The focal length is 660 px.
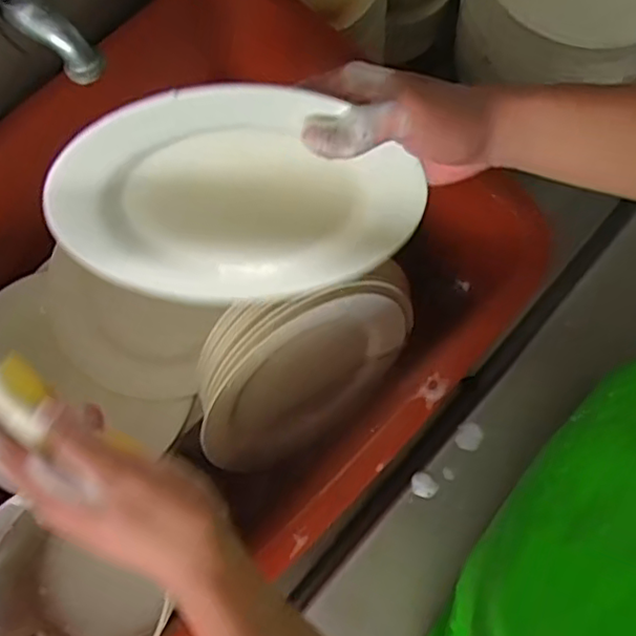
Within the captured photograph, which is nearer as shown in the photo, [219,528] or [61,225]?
[219,528]

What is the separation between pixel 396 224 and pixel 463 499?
0.861ft

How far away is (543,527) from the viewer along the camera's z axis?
0.34 metres

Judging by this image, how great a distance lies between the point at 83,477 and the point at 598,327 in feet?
1.61

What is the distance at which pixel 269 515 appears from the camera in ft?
1.89

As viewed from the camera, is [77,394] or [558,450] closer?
[558,450]

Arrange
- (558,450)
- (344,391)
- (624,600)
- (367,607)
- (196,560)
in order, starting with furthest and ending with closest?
1. (344,391)
2. (367,607)
3. (558,450)
4. (196,560)
5. (624,600)

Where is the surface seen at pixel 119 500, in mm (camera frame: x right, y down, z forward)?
(-94, 86, 310)

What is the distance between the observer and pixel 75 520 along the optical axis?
0.32 metres

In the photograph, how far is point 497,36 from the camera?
2.412 feet

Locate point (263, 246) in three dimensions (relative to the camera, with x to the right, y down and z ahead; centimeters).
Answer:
(-4.0, -5.3, 48.7)

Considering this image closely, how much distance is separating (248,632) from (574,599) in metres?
0.15

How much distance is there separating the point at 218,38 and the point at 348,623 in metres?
0.55

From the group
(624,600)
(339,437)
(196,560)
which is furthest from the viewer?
(339,437)

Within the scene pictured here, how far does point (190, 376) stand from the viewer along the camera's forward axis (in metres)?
0.68

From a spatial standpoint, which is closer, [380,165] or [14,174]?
[380,165]

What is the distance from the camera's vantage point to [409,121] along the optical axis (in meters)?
0.34

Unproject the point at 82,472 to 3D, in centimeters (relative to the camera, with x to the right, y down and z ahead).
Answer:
(-11.2, 7.4, 31.3)

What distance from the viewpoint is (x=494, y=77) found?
77.2cm

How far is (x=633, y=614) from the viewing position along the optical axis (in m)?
0.23

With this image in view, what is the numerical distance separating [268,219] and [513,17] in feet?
1.42

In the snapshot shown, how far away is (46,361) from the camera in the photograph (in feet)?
2.21

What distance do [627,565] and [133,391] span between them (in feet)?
1.73
